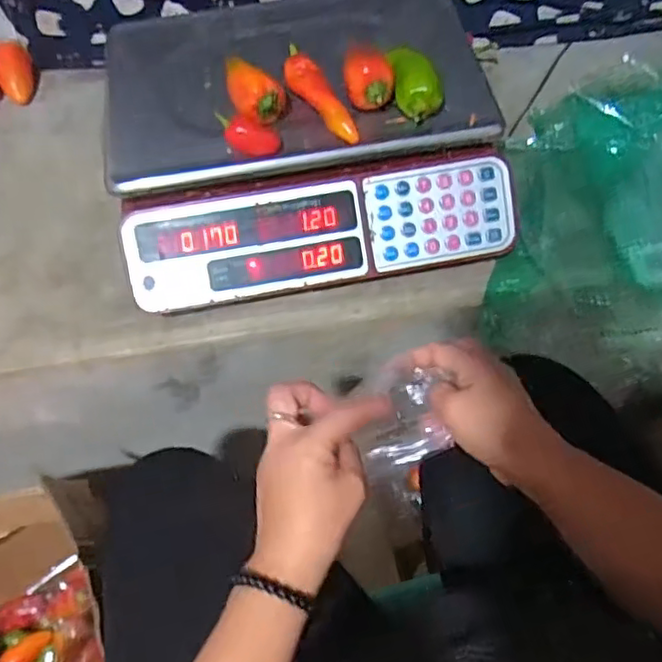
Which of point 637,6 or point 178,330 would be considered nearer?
point 178,330

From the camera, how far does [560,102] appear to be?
0.68 m

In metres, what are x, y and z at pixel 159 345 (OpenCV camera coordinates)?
(-0.153, 0.013, 0.561)

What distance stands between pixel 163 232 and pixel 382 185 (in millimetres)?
194

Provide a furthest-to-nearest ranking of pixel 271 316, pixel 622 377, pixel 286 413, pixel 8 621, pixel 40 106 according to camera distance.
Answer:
pixel 8 621 > pixel 40 106 > pixel 271 316 > pixel 622 377 > pixel 286 413

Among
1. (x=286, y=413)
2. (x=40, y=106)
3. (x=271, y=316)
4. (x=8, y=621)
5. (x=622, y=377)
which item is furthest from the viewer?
(x=8, y=621)

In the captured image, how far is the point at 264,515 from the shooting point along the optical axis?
0.40m

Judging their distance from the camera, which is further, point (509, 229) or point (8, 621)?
point (8, 621)

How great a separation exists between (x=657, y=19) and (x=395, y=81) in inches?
17.63

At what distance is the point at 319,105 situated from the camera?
1.731 ft

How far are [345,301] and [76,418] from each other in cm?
31.7

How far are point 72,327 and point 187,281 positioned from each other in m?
0.12

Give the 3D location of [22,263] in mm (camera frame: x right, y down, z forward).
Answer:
(-304, -67, 620)

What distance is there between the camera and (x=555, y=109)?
2.243 feet

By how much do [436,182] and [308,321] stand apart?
169 millimetres

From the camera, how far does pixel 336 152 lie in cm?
54.4

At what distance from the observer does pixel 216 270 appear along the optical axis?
1.814 ft

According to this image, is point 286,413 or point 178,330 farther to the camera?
point 178,330

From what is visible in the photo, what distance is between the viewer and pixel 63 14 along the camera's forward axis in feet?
2.31

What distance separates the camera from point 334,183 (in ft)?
1.80

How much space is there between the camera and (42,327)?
23.00 inches

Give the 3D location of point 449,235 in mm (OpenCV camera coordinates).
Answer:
(106, -86, 563)
